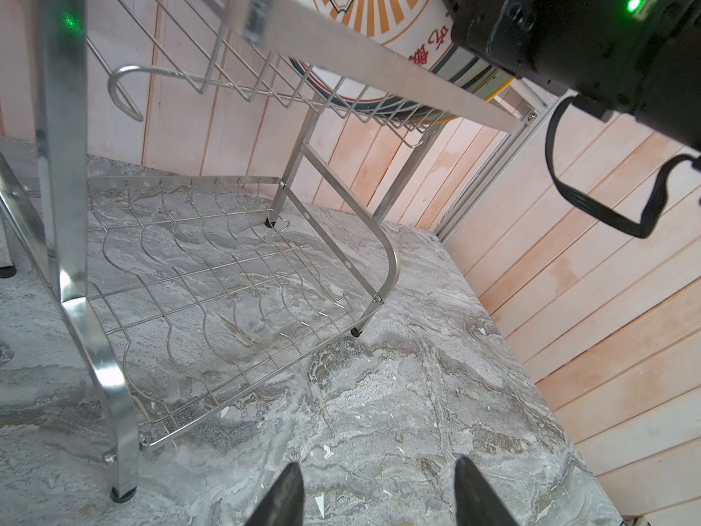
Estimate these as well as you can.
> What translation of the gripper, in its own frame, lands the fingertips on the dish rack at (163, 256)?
26.5 cm left, 5.3 cm down, 30.7 cm forward.
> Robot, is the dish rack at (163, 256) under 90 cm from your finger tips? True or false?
True.
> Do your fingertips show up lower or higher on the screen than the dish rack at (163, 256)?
Lower.
